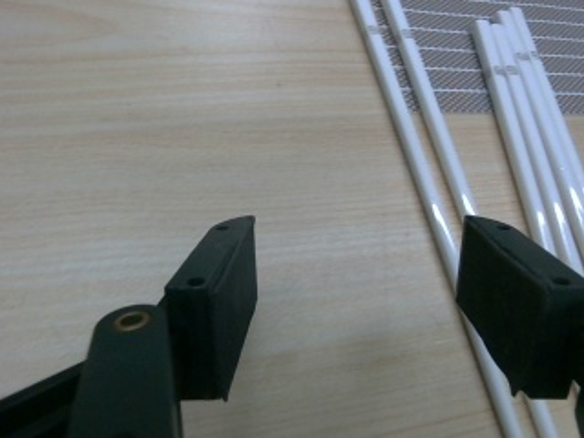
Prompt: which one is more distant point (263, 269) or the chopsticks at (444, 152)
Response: the chopsticks at (444, 152)

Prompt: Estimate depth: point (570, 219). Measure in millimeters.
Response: roughly 150 mm

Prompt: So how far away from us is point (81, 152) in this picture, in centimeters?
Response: roughly 13.9 cm

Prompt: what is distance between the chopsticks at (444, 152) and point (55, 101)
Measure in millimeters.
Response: roughly 144 mm

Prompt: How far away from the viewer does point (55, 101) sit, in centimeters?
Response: roughly 14.6 cm

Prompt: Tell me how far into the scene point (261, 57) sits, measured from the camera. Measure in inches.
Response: roughly 6.6 in

